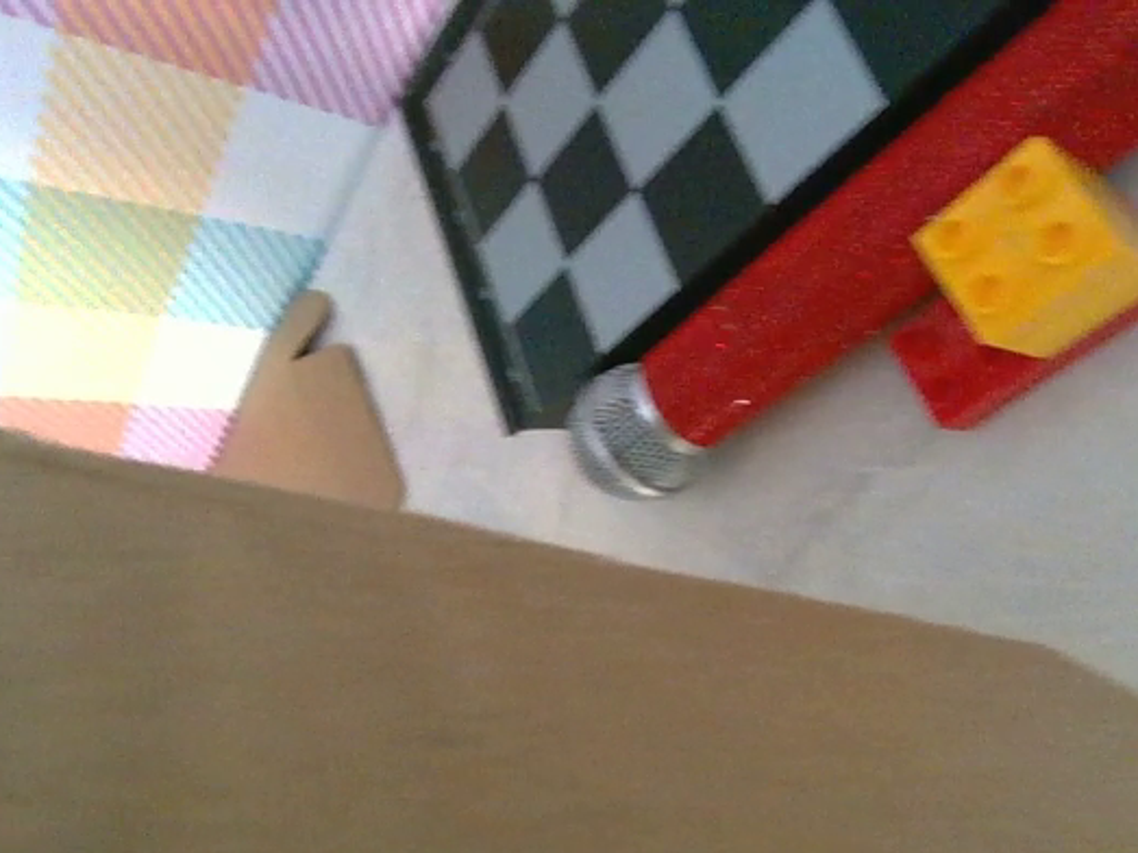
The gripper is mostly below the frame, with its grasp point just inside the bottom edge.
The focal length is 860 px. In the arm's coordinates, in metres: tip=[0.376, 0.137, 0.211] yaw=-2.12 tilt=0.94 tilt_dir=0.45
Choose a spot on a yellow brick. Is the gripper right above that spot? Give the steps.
Yellow brick: pixel (1045, 244)
Spot straight below the gripper: (1131, 653)
Error right in the picture ≈ 0.002 m
Error up in the picture ≈ 0.093 m
Picture right, in the arm's axes = (cos(yaw), sin(yaw)) = (cos(-2.12), sin(-2.12)) = (-0.522, -0.853)
Picture up, in the arm's axes = (-sin(yaw), cos(yaw)) = (0.853, -0.522)
Move = error right × picture right + error up × picture up = 0.002 × (-0.522, -0.853) + 0.093 × (0.853, -0.522) = (0.078, -0.050) m
New position = tip + move = (0.376, 0.137) + (0.078, -0.050) = (0.454, 0.087) m
Distance to move = √(0.078² + (-0.050)²) = 0.093 m
Lined up (within 0.02 m)? 0.093 ≥ 0.02, so no
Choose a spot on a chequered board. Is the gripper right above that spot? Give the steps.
Chequered board: pixel (669, 153)
Spot straight below the gripper: (1131, 653)
Error right in the picture ≈ -0.115 m
Error up in the picture ≈ 0.155 m
Picture right, in the arm's axes = (cos(yaw), sin(yaw)) = (cos(-2.12), sin(-2.12)) = (-0.522, -0.853)
Picture up, in the arm's axes = (-sin(yaw), cos(yaw)) = (0.853, -0.522)
Move = error right × picture right + error up × picture up = -0.115 × (-0.522, -0.853) + 0.155 × (0.853, -0.522) = (0.192, 0.017) m
New position = tip + move = (0.376, 0.137) + (0.192, 0.017) = (0.568, 0.154) m
Distance to move = √(0.192² + 0.017²) = 0.193 m
Lined up (within 0.02 m)? 0.193 ≥ 0.02, so no
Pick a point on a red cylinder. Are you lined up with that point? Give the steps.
Red cylinder: pixel (886, 240)
Spot straight below the gripper: (1131, 653)
Error right in the picture ≈ -0.042 m
Error up in the picture ≈ 0.109 m
Picture right, in the arm's axes = (cos(yaw), sin(yaw)) = (cos(-2.12), sin(-2.12)) = (-0.522, -0.853)
Picture up, in the arm's axes = (-sin(yaw), cos(yaw)) = (0.853, -0.522)
Move = error right × picture right + error up × picture up = -0.042 × (-0.522, -0.853) + 0.109 × (0.853, -0.522) = (0.115, -0.021) m
New position = tip + move = (0.376, 0.137) + (0.115, -0.021) = (0.491, 0.116) m
Distance to move = √(0.115² + (-0.021)²) = 0.117 m
Lined up (within 0.02 m)? 0.117 ≥ 0.02, so no
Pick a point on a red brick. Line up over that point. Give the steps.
Red brick: pixel (954, 357)
Spot straight below the gripper: (1131, 653)
Error right in the picture ≈ -0.036 m
Error up in the picture ≈ 0.079 m
Picture right, in the arm's axes = (cos(yaw), sin(yaw)) = (cos(-2.12), sin(-2.12)) = (-0.522, -0.853)
Picture up, in the arm's axes = (-sin(yaw), cos(yaw)) = (0.853, -0.522)
Move = error right × picture right + error up × picture up = -0.036 × (-0.522, -0.853) + 0.079 × (0.853, -0.522) = (0.086, -0.011) m
New position = tip + move = (0.376, 0.137) + (0.086, -0.011) = (0.462, 0.126) m
Distance to move = √(0.086² + (-0.011)²) = 0.087 m
Lined up before moving (within 0.02 m)? 0.087 ≥ 0.02, so no
